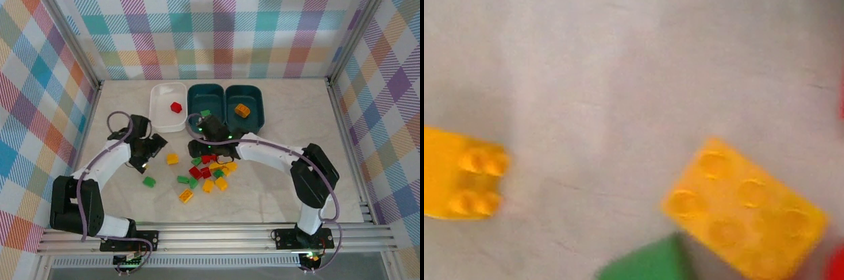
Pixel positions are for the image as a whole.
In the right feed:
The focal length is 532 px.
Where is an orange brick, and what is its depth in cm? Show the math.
Location: (743, 213)
Opposite edges: (687, 170), (804, 259)
Span in the image = √((804 − 687)² + (259 − 170)²) = 147 px
Real span ≈ 4.7 cm
Depth = focal length × real span ÷ span in the image = 532 × 4.7 ÷ 147 = 17.0 cm
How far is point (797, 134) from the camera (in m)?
0.191
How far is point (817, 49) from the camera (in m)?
0.193
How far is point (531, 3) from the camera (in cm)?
22.8
